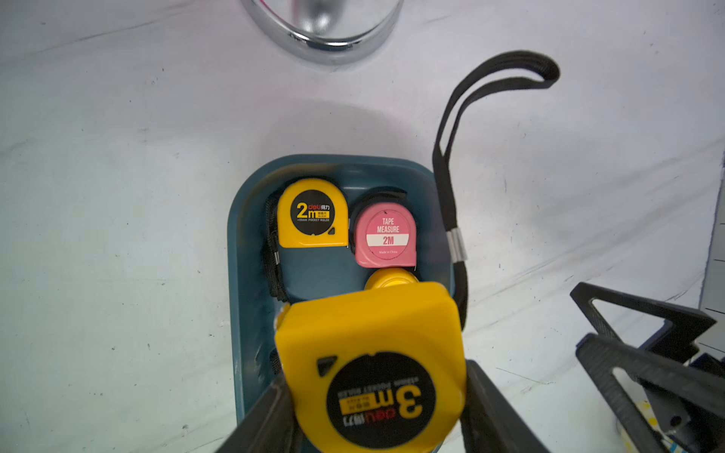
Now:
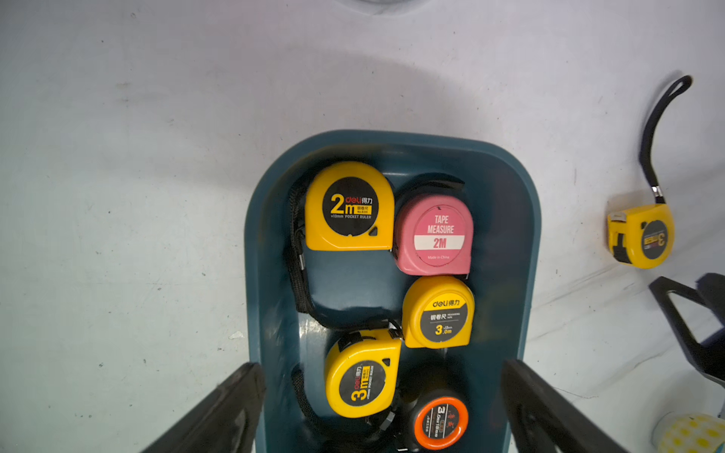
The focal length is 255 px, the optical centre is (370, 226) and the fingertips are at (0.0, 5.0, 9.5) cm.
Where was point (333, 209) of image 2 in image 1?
[299, 214]
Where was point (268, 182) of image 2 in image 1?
[244, 193]
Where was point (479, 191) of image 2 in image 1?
[417, 198]
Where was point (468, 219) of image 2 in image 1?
[410, 220]
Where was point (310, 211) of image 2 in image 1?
[281, 216]
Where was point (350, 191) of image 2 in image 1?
[311, 200]
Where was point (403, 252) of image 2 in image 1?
[358, 248]
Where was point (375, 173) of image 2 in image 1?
[331, 186]
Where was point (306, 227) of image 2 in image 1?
[278, 229]
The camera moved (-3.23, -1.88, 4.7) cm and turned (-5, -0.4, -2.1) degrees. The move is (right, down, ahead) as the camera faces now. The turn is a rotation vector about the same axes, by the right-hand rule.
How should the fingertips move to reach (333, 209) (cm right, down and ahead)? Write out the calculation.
Same point in image 1: (299, 214)
Lens distortion: small
With the camera's turn undone = (299, 214) rotated by (5, 0.4, 2.1) degrees = (301, 189)
Disparity in x = 301 - 333 = -32 px
Pixels from centre = 301 - 370 = -69 px
Depth = (focal length · move right - pixels from centre · move ahead) / disparity = (255 · (-3.23) - (-69) · 4.7) / (-32) = (-823.65 - (-324.3)) / (-32) = -499.35 / (-32) = 15.6 cm
Right of the camera = (x - centre x) · depth / focal length = (333 - 370) · 15.6 / 255 = -2.3 cm
Down from the camera = (y - centre y) · depth / focal length = (209 - 226) · 15.6 / 255 = -1.0 cm
From the fingertips = (right, down, depth) - fingertips = (-2.3, -1.0, 15.6) - (0.0, 5.0, 9.5) = (-2.3, -6.0, 6.1) cm
Between the fingers? no
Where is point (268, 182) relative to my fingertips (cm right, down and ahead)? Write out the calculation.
Same point in image 1: (244, 193)
Lens distortion: small
With the camera's turn undone = (244, 193) rotated by (5, 0.4, 2.1) degrees = (246, 166)
Disparity in x = 246 - 268 = -22 px
Pixels from centre = 246 - 370 = -124 px
Depth = (focal length · move right - pixels from centre · move ahead) / disparity = (255 · (-3.23) - (-124) · 4.7) / (-22) = (-823.65 - (-582.8)) / (-22) = -240.85 / (-22) = 10.9 cm
Right of the camera = (x - centre x) · depth / focal length = (268 - 370) · 10.9 / 255 = -4.4 cm
Down from the camera = (y - centre y) · depth / focal length = (182 - 226) · 10.9 / 255 = -1.9 cm
From the fingertips = (right, down, depth) - fingertips = (-4.4, -1.9, 10.9) - (0.0, 5.0, 9.5) = (-4.4, -6.9, 1.4) cm
Between the fingers? no
